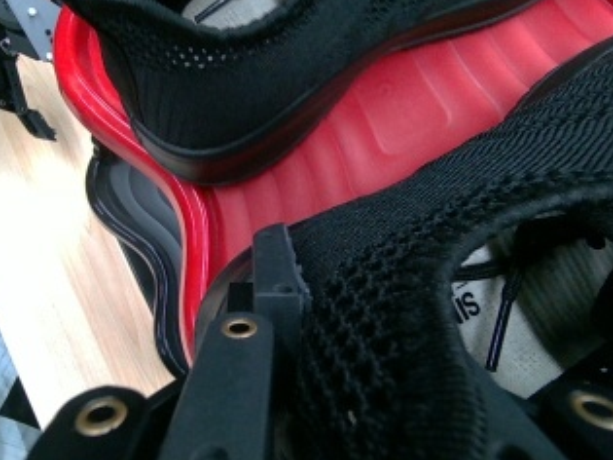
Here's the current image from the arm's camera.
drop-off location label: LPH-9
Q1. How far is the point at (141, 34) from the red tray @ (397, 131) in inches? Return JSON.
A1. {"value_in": 5.4}

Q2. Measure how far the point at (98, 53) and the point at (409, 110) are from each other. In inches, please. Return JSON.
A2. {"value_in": 6.5}

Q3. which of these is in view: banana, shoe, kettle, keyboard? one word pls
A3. shoe

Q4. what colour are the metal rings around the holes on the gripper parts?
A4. brass / gold

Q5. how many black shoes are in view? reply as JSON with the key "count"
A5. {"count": 2}

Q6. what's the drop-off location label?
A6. The drop-off location label is LPH-9.

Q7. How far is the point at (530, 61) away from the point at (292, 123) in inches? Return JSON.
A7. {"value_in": 5.0}

